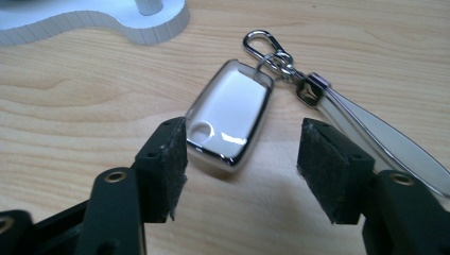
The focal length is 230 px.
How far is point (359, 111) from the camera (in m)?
0.121
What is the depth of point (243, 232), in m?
0.113
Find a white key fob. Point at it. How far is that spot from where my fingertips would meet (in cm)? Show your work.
Where the fingertips would meet: at (242, 140), depth ≈ 11.2 cm
White key fob: at (225, 113), depth ≈ 13.2 cm
Ahead = object depth - fingertip depth = 13.2 - 11.2 = 2.0 cm
Right of the fingertips ≈ -0.8 cm
Down from the fingertips ≈ -1.5 cm
Total distance = √(ahead² + right² + down²) = √(2.0² + (-0.8)² + (-1.5)²) = 2.6 cm
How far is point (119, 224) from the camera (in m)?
0.051
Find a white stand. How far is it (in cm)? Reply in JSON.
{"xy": [35, 19], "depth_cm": 19.2}
